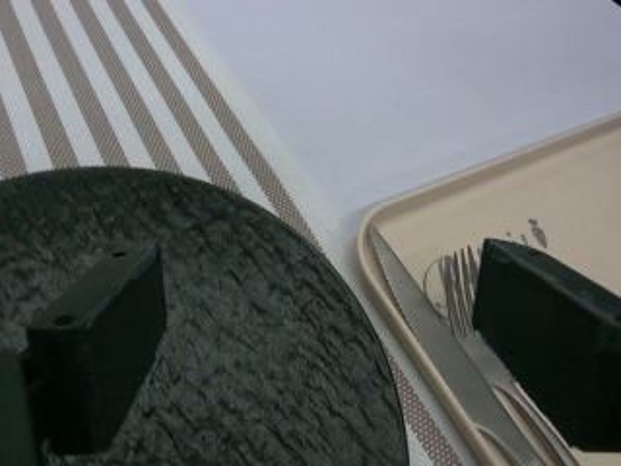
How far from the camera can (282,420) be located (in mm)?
153

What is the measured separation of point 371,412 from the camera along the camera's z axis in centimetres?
15.5

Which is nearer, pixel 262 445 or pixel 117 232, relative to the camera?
pixel 262 445

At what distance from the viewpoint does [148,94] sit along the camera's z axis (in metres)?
0.246

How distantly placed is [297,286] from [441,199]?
11.9cm

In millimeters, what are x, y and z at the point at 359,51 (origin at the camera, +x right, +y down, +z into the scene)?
(37, -139, 325)

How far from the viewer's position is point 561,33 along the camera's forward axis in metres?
0.431

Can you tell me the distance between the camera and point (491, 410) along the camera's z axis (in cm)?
18.9

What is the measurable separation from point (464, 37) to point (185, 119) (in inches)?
10.62

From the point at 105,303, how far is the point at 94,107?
7.95 inches

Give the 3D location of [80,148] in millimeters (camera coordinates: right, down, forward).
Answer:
(-120, -44, 213)

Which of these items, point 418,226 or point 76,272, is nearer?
point 76,272

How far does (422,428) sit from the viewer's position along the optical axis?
7.01 inches

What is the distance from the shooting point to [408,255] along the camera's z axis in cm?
22.6

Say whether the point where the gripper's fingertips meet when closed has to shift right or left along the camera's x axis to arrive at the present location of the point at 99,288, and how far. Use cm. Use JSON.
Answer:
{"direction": "left", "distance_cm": 4.0}

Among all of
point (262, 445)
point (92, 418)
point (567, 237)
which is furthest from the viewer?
point (567, 237)

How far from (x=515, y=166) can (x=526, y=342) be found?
0.758 ft

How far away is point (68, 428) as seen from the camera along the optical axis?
0.064m

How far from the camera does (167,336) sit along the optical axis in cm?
16.2

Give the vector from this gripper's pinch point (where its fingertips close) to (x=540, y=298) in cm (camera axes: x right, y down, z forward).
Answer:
(4.0, 0.5, -3.3)

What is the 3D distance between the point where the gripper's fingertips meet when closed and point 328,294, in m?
0.067

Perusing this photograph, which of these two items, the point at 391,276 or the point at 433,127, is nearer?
the point at 391,276

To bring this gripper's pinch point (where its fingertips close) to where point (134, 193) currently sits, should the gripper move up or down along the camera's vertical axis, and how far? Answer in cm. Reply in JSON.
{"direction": "up", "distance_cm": 2.5}

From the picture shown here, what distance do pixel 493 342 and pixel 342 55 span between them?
272mm

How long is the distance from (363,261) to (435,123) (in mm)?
144

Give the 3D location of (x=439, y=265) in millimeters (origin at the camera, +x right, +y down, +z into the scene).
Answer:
(68, 17, 227)

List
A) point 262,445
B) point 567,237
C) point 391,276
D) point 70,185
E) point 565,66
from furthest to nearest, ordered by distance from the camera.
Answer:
point 565,66 → point 567,237 → point 391,276 → point 70,185 → point 262,445
